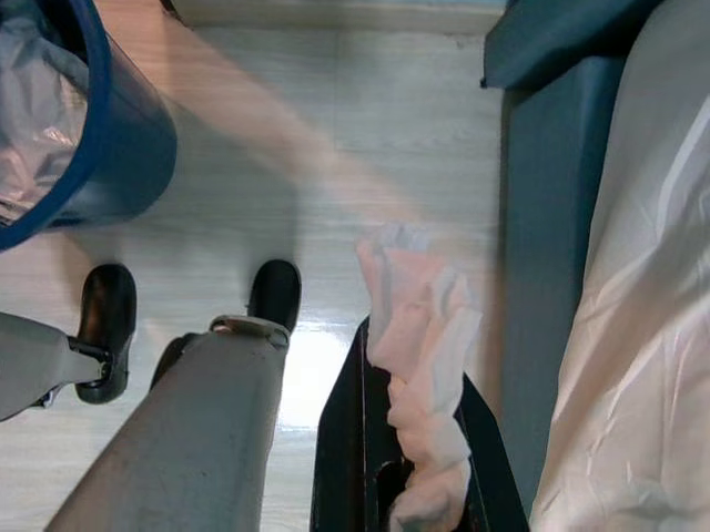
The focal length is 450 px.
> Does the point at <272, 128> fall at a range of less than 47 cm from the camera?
no
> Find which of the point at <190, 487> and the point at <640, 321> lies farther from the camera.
The point at <640, 321> is further away.
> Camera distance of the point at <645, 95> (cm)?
About 33.1 cm.
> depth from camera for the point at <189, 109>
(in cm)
The camera is 61.0 cm from the point at <189, 109>.
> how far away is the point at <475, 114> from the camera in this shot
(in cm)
I'd estimate 66.2 cm.
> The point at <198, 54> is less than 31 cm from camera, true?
no
